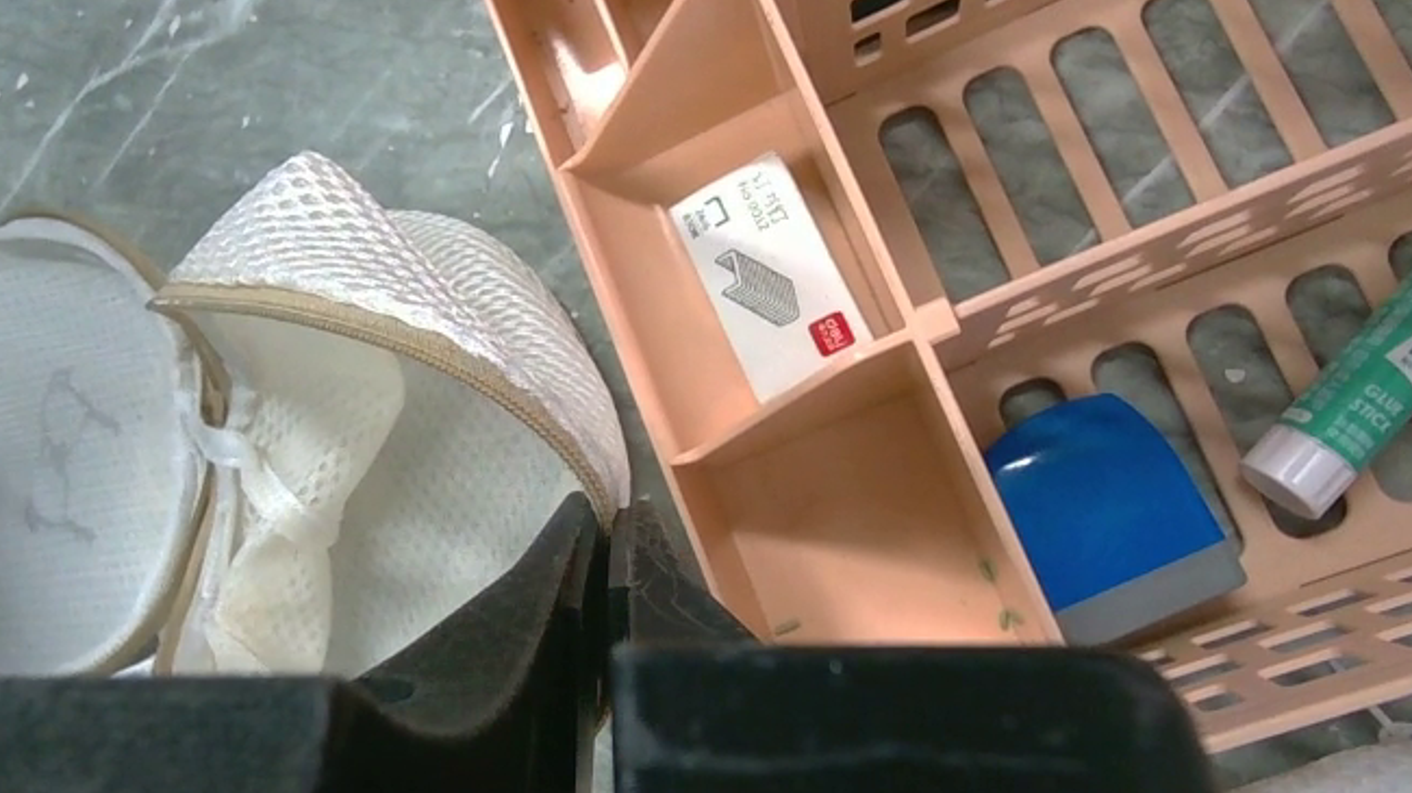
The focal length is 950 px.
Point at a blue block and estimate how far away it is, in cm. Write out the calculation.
Pixel: (1102, 511)
Edges: (1066, 400), (1163, 621)
Apparent span = √((1163 - 1066)² + (621 - 400)²) = 241 px
Physical span ≈ 5.3 cm
Distance = focal length × physical span / apparent span = 950 × 5.3 / 241 = 20.9 cm
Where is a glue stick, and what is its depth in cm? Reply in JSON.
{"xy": [1397, 357], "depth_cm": 20.2}
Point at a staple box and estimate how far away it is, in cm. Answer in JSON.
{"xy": [763, 281], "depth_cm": 21.9}
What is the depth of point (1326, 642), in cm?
17.5
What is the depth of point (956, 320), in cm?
16.7
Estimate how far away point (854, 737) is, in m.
0.033
